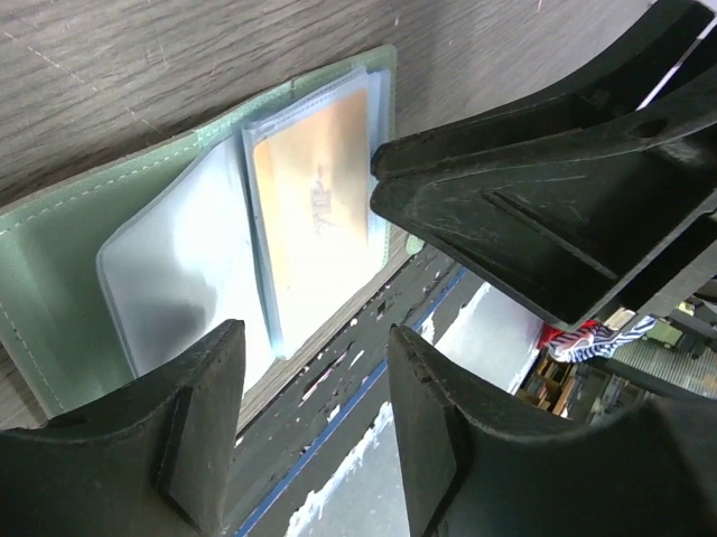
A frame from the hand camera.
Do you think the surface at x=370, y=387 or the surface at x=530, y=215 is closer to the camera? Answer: surface at x=530, y=215
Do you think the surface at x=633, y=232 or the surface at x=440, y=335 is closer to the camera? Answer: surface at x=633, y=232
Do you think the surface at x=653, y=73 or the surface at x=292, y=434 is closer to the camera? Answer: surface at x=653, y=73
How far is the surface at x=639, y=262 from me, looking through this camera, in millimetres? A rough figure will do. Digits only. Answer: 148
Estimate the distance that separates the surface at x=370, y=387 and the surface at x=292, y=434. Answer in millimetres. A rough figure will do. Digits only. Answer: 67
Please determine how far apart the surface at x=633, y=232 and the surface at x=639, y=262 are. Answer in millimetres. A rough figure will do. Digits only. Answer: 11
